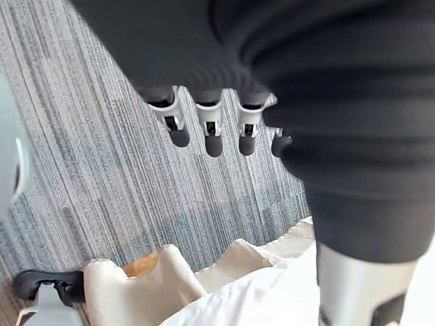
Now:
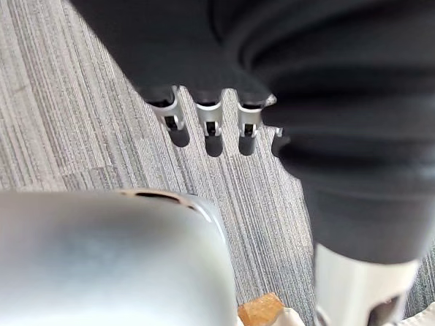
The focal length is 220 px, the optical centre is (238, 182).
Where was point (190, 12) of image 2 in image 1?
on the gripper
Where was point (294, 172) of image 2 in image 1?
on the gripper
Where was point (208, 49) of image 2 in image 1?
on the gripper
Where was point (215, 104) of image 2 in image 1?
on the gripper
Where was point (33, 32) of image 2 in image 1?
out of view
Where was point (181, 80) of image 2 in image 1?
on the gripper
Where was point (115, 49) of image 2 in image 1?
on the gripper
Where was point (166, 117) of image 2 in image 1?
on the gripper
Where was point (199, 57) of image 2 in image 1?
on the gripper
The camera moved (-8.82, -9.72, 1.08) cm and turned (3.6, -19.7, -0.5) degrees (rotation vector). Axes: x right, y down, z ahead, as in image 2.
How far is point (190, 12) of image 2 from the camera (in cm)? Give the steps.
Match in image 1: it moves with the camera, so can't triangulate
Estimated depth ≈ 5.0 cm
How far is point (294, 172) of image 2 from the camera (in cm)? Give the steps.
Match in image 1: it moves with the camera, so can't triangulate
Estimated depth ≈ 6.2 cm
